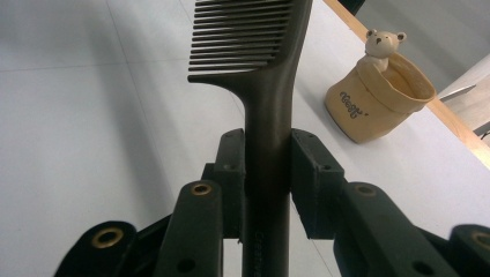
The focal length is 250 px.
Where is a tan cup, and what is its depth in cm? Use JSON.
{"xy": [375, 104], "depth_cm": 24.6}
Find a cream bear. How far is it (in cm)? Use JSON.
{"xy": [383, 43], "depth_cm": 22.9}
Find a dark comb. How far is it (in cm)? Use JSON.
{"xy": [260, 52], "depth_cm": 8.5}
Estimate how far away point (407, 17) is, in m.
1.396
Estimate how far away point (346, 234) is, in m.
0.063
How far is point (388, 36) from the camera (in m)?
0.229
